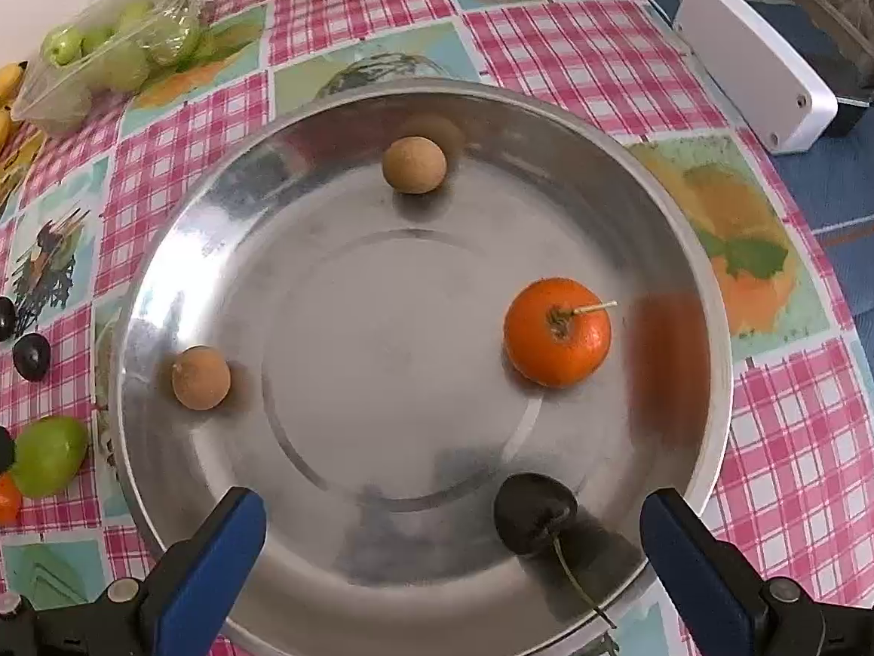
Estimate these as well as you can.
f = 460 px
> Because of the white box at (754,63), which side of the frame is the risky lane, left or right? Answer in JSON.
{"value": "right"}
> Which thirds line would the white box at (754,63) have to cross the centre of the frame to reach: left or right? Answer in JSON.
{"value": "left"}
